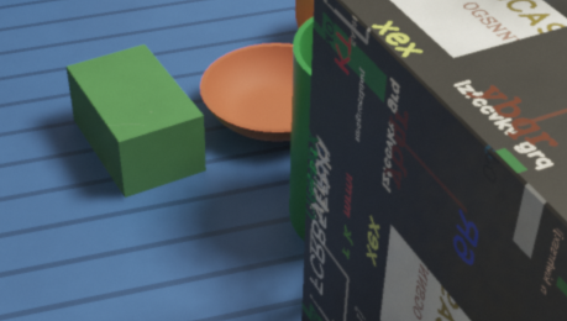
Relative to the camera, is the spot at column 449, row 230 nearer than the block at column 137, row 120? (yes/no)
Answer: yes
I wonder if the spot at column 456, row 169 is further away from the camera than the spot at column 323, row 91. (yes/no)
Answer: no
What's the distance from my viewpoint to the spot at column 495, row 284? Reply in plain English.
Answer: Roughly 12.5 inches.
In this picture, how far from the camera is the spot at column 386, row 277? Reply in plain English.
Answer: The depth is 15.3 inches.
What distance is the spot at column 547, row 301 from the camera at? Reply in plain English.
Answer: It's 11.5 inches away.
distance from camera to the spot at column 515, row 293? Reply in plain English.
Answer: It's 12.1 inches away.
